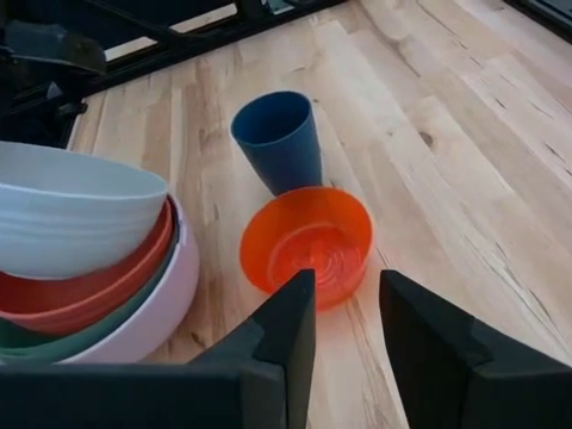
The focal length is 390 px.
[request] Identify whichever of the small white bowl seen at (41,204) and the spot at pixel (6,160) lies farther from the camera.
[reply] the spot at pixel (6,160)
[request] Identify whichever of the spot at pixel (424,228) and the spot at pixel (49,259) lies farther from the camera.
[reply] the spot at pixel (424,228)
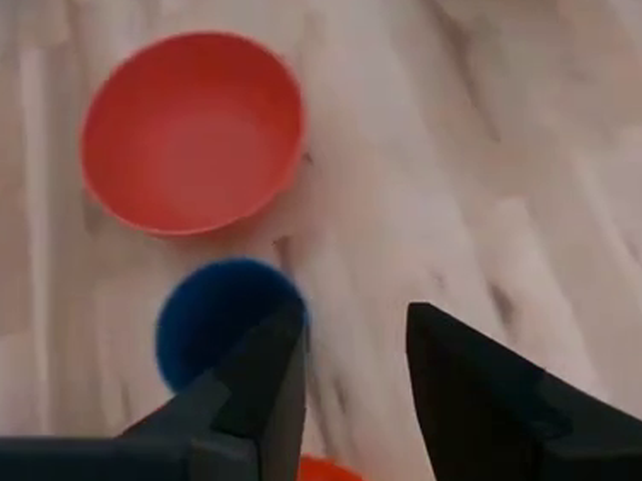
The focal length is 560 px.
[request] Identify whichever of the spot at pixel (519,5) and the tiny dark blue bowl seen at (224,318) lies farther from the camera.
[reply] the spot at pixel (519,5)
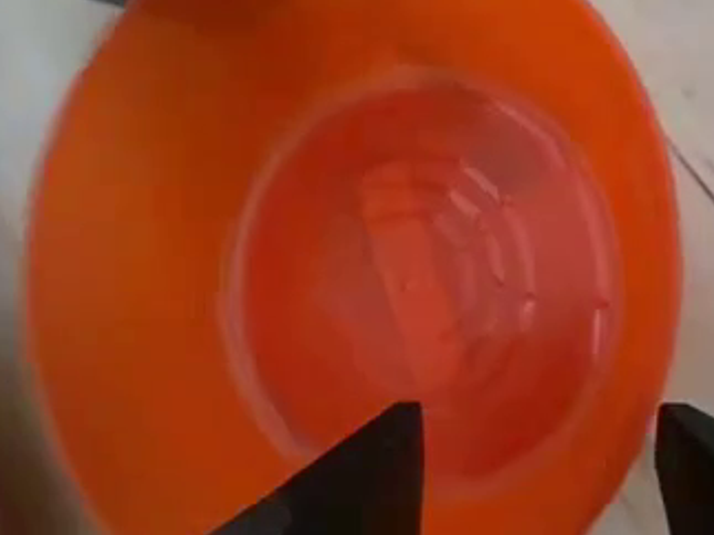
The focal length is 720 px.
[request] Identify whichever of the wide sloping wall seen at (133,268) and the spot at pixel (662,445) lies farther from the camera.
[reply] the wide sloping wall seen at (133,268)
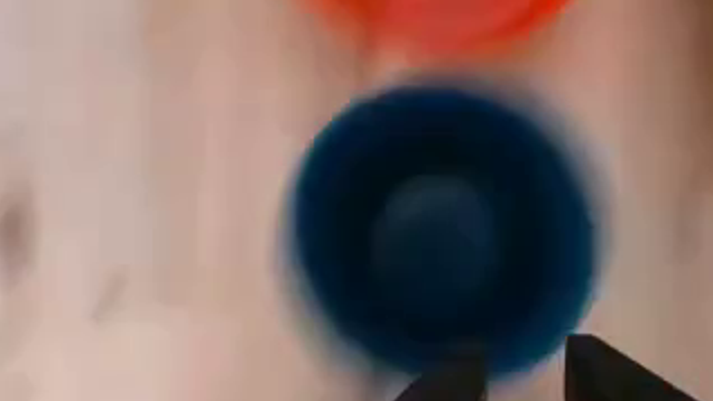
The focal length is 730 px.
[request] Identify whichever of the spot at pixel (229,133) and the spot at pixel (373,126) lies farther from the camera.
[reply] the spot at pixel (229,133)
